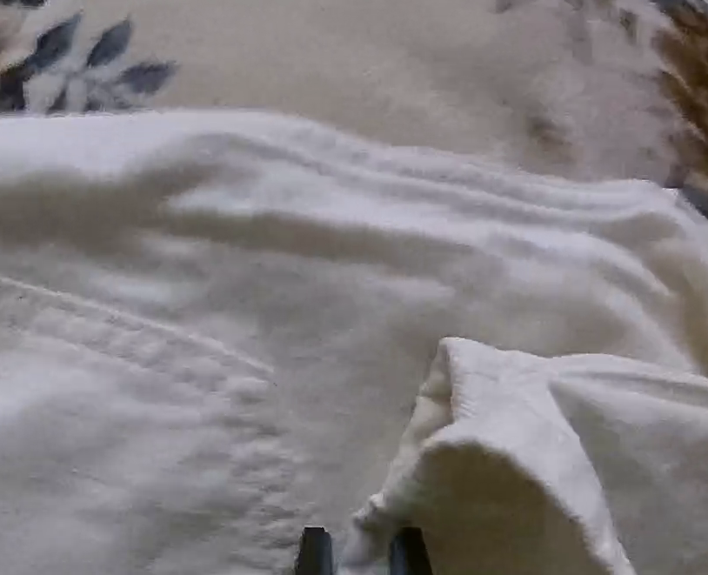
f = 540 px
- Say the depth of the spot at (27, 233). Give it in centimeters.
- about 15 cm
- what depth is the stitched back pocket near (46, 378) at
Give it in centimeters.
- about 13 cm
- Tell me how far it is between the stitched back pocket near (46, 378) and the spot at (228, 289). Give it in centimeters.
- about 6 cm
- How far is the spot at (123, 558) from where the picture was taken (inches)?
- about 5 in
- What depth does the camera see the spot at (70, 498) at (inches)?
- about 5 in
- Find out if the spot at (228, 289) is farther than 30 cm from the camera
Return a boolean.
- false
